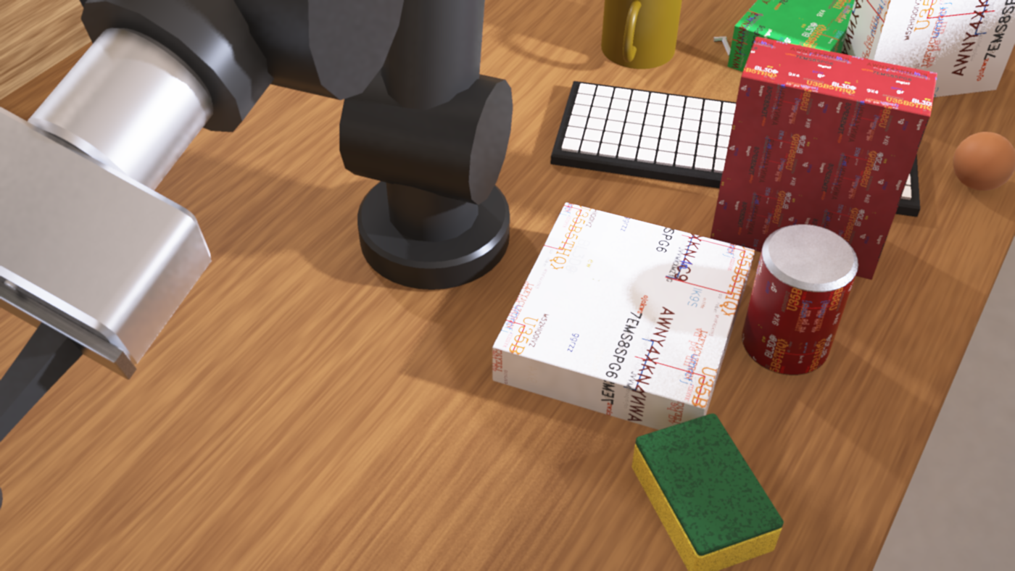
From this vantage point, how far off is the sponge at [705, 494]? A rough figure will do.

0.78 metres

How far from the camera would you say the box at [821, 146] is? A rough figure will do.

0.90 metres

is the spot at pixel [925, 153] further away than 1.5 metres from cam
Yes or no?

No

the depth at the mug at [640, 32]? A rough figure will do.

1.17 metres

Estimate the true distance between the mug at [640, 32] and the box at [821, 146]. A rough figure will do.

0.33 metres

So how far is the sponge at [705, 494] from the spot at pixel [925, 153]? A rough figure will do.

0.52 metres

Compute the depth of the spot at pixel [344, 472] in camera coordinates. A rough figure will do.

0.84 metres

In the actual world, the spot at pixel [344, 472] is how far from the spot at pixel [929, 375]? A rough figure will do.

0.49 metres

